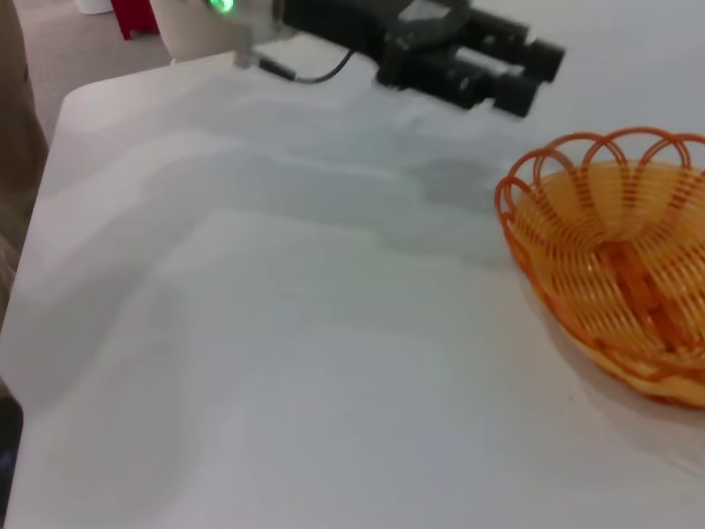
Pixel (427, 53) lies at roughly 33.6 cm from the camera.
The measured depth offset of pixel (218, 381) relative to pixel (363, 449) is 4.4 cm.
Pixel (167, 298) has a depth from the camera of 38.7 cm.
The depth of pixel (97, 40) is 240.1 cm.
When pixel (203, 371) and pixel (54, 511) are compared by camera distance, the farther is pixel (203, 371).
